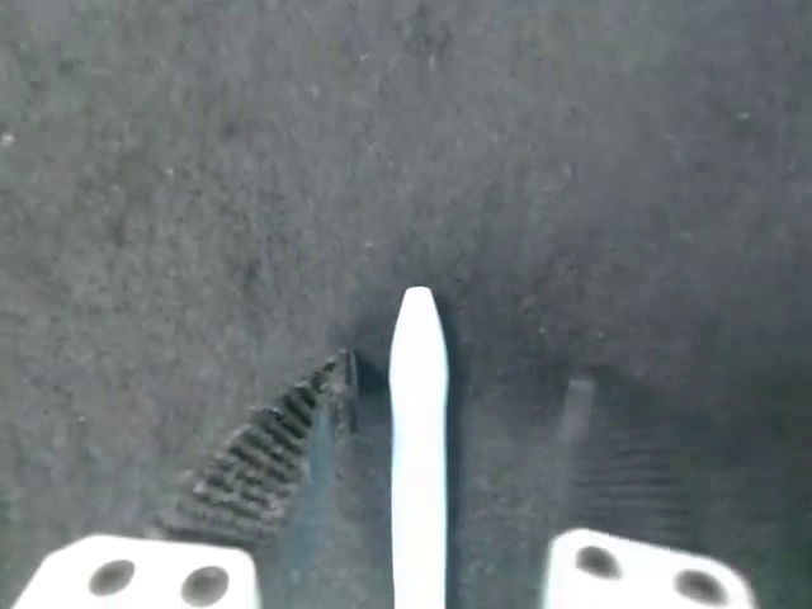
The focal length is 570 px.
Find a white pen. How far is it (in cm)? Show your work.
Pixel: (419, 433)
Endpoints: (391, 447), (445, 447)
Apparent size = 445 - 391 = 54 px
Real size: about 1.1 cm
Depth = focal length * real size / apparent size = 570 * 1.1 / 54 = 11.6 cm
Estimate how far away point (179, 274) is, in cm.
11.6
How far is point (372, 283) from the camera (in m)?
0.116
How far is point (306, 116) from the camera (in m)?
0.109
